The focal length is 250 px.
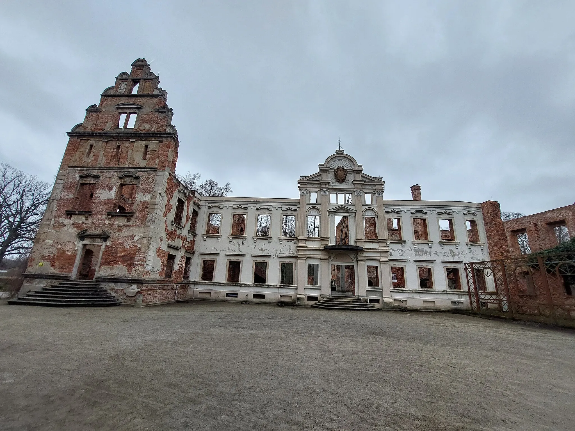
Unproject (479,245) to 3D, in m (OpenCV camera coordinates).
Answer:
(14.58, 2.29, 18.91)

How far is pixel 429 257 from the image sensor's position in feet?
61.3

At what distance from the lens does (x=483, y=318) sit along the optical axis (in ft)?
46.2

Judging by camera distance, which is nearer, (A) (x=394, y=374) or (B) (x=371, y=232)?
(A) (x=394, y=374)

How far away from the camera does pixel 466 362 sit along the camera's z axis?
17.9 feet

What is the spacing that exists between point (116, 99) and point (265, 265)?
1660 cm

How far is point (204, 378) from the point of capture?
4.00m

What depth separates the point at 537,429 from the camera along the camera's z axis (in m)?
2.95

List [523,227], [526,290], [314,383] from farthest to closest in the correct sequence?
[523,227], [526,290], [314,383]

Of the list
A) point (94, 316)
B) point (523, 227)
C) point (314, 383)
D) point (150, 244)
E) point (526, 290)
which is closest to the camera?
point (314, 383)

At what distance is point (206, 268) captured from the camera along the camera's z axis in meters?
20.0

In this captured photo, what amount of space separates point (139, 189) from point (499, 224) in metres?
25.5

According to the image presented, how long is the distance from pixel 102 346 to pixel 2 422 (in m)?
3.10

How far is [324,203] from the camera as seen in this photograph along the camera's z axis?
19703 millimetres

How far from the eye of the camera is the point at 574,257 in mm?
13047

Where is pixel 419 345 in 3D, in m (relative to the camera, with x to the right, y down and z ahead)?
(3.70, 3.63, 6.96)

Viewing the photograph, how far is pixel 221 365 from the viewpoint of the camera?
462 cm

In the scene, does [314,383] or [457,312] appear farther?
[457,312]

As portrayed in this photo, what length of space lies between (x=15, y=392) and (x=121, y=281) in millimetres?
12032

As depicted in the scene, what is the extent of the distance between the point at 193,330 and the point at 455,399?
262 inches

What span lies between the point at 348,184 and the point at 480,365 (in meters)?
16.0

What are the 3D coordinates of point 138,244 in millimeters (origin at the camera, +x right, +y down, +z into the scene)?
(-8696, 1683, 14555)

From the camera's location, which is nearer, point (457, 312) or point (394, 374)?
point (394, 374)
